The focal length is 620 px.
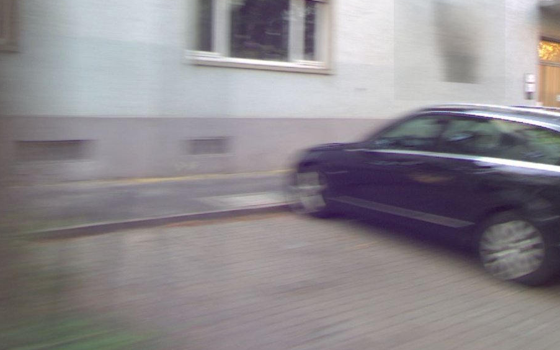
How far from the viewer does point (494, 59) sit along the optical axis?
1485 centimetres

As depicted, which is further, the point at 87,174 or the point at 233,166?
the point at 233,166

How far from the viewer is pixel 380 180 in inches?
254

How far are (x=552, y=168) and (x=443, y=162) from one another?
1046mm

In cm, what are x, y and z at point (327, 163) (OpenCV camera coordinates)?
(55, -13, 711)

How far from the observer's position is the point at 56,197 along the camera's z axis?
7.09 m

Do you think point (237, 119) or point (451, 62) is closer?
point (237, 119)

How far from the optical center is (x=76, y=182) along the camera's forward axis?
8245mm

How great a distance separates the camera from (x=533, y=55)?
1604 cm

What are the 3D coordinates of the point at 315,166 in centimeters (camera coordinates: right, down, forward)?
(42, -11, 733)

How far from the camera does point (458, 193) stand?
18.9ft

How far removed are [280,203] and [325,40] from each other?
469cm

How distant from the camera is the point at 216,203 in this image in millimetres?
7308

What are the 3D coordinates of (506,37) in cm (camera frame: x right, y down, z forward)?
(566, -329, 1511)

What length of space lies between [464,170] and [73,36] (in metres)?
5.40

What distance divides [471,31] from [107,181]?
384 inches

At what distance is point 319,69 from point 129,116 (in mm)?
3830

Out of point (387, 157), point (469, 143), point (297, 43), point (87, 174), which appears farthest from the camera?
point (297, 43)

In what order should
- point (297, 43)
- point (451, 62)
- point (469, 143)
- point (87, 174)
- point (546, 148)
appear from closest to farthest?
point (546, 148) → point (469, 143) → point (87, 174) → point (297, 43) → point (451, 62)

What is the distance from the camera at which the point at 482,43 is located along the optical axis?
1505cm

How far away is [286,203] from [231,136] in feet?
8.46

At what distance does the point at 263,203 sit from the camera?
7562 millimetres

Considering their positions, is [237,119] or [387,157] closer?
[387,157]
